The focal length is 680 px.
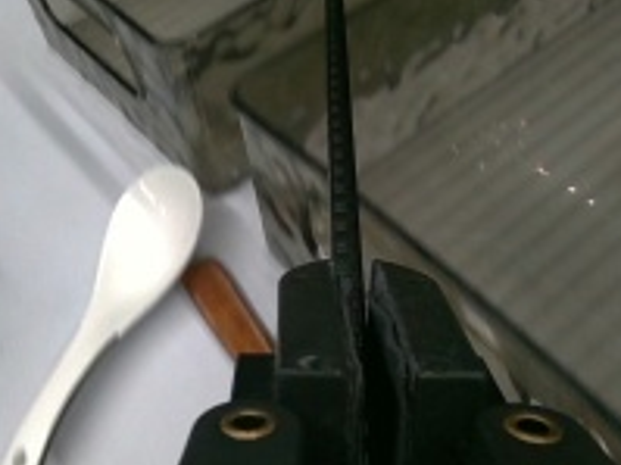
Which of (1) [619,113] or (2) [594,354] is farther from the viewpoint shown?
(1) [619,113]

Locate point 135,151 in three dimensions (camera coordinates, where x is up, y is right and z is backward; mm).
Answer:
(35, -77, -297)

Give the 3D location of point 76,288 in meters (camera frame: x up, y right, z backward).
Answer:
(-0.022, -0.090, -0.256)

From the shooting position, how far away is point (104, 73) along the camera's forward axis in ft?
0.932

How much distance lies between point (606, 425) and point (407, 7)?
0.156 meters

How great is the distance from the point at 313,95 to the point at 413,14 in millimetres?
46

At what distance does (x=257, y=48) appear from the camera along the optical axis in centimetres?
23.6

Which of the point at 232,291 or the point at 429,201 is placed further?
the point at 429,201

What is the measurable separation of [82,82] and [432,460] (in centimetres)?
30.0

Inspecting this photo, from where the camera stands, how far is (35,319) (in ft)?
0.816

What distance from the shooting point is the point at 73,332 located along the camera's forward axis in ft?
0.800

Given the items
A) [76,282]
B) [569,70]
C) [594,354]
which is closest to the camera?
[594,354]

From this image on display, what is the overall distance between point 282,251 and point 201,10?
167 mm

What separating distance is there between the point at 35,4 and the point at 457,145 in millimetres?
200

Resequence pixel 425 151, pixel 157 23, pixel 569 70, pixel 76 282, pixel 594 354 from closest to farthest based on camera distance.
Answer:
pixel 594 354, pixel 76 282, pixel 425 151, pixel 569 70, pixel 157 23

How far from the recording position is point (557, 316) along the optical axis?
0.234 metres

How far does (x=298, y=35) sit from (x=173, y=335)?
0.116 m

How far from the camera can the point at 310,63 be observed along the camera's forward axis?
22.4 cm

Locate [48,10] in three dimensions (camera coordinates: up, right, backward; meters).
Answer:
(0.099, -0.117, -0.302)

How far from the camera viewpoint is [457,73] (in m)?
0.282

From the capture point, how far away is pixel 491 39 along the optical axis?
28.4cm

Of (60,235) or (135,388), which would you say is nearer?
(135,388)

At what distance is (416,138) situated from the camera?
0.943 ft
